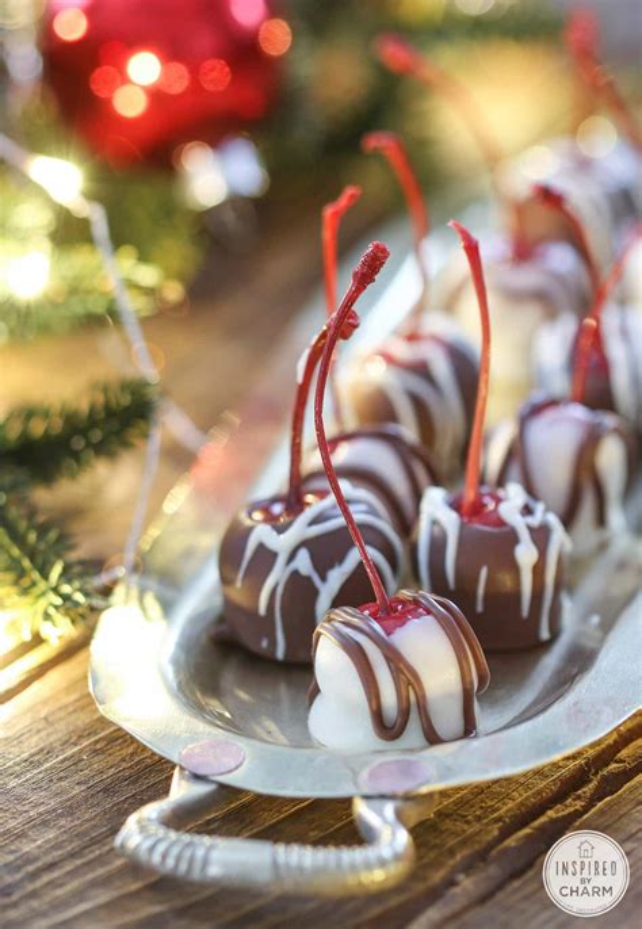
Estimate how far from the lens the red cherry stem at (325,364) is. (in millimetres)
Its depth is about 304 mm.
